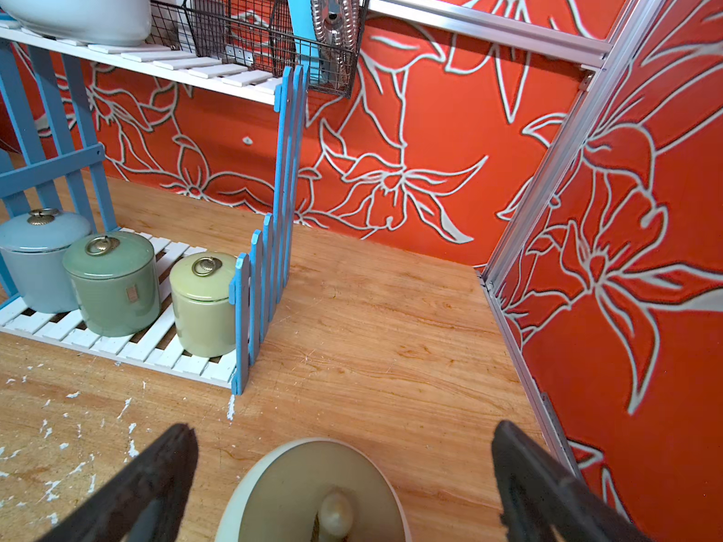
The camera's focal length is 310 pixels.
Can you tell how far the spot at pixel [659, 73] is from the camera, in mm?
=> approximately 428 mm
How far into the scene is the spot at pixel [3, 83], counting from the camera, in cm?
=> approximately 28.0 cm
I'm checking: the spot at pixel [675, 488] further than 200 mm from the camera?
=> yes
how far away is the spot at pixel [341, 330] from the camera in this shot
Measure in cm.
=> approximately 45.4 cm
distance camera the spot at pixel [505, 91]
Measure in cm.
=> approximately 54.3 cm
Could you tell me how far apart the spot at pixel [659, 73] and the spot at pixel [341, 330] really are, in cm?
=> approximately 53.4 cm
